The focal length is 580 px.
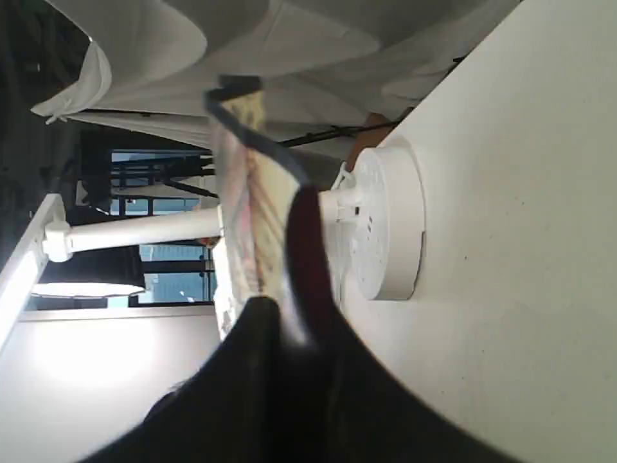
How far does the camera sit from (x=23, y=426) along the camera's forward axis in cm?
385.0

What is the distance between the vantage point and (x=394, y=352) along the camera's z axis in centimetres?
58.7

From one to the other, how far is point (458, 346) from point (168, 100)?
232.1cm

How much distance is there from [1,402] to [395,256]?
420.4 centimetres

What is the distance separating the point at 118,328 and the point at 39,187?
1.753 meters

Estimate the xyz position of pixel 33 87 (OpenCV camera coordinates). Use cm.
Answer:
(-261.9, -137.5, 542.6)

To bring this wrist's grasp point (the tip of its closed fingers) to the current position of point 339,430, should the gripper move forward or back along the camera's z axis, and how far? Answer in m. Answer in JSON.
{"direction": "back", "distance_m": 0.053}

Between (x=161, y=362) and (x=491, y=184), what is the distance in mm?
4334

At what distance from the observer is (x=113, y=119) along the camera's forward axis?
2.880 meters

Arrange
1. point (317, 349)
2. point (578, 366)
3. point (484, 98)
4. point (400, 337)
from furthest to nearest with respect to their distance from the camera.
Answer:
point (400, 337) > point (484, 98) > point (578, 366) > point (317, 349)

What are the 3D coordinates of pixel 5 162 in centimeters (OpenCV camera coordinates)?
(-281.9, -64.3, 532.4)

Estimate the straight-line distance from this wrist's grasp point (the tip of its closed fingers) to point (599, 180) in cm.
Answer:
19.2

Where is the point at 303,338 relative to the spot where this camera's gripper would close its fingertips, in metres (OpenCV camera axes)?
(0.003, -0.006, -0.025)

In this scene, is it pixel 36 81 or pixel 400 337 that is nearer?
pixel 400 337

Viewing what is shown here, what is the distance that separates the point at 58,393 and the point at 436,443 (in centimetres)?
448.5

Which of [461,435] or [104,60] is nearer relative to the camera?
[461,435]

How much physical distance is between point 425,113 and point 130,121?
2.697 m

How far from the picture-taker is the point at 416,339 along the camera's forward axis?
1.720ft

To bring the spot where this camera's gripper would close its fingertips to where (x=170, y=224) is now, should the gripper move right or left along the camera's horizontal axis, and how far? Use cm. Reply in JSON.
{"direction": "left", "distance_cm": 12.2}

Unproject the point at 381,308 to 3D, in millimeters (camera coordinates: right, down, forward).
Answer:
(78, 82, 627)

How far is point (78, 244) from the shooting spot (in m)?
0.496

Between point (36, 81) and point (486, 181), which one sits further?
point (36, 81)

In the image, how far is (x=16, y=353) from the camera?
167.62 inches

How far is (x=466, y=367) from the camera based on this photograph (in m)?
0.425

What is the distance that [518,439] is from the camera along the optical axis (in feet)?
1.159

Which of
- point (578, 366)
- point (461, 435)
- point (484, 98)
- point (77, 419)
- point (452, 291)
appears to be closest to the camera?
point (461, 435)

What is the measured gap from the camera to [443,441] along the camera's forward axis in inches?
2.62
